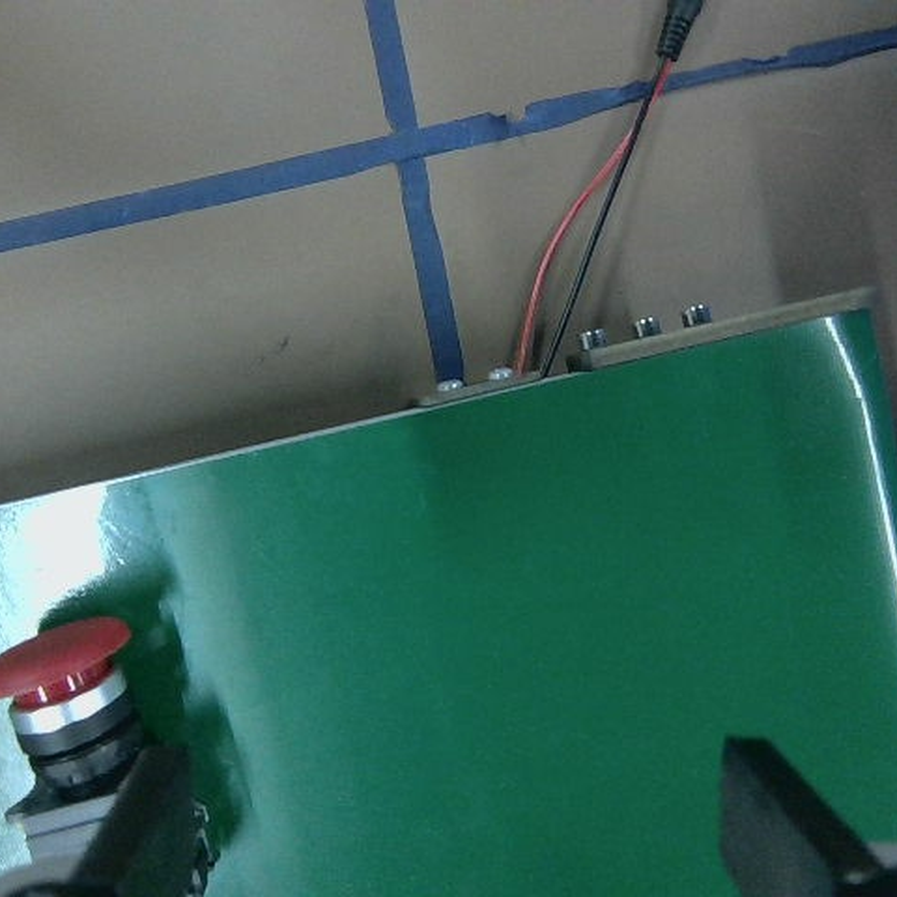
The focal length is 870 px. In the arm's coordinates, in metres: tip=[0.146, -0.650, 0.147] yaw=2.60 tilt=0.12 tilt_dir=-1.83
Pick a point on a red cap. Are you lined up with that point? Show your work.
Red cap: pixel (66, 662)
Going straight down, the gripper lands at: (441, 659)
Offset right in the picture ≈ -0.098 m
Offset up in the picture ≈ 0.004 m
Picture right, in the arm's axes = (cos(yaw), sin(yaw)) = (cos(2.60), sin(2.60)) = (-0.857, 0.516)
Picture up, in the arm's axes = (-sin(yaw), cos(yaw)) = (-0.516, -0.857)
Move = offset right * picture right + offset up * picture up = -0.098 * (-0.857, 0.516) + 0.004 * (-0.516, -0.857) = (0.082, -0.054) m
Goal = tip + move = (0.146, -0.650) + (0.082, -0.054) = (0.228, -0.704) m
Length of the move = sqrt(0.082^2 + (-0.054)^2) = 0.098 m
Lined up (within 0.02 m)? 0.098 >= 0.02, so no
